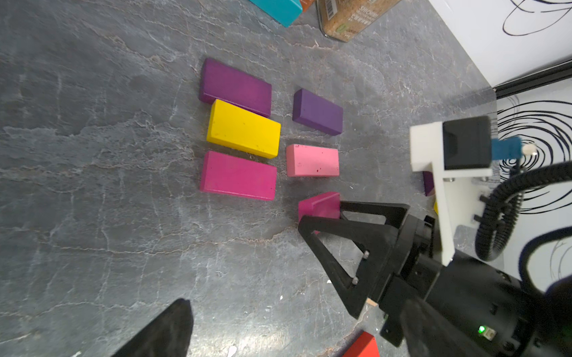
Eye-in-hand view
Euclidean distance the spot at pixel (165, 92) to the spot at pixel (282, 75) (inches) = 4.5
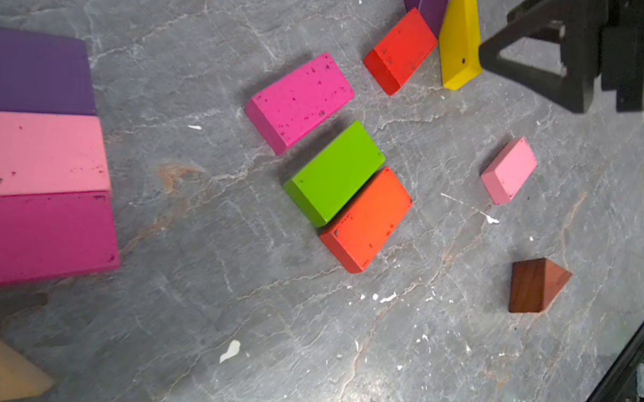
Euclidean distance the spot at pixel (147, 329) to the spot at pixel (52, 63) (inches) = 4.1
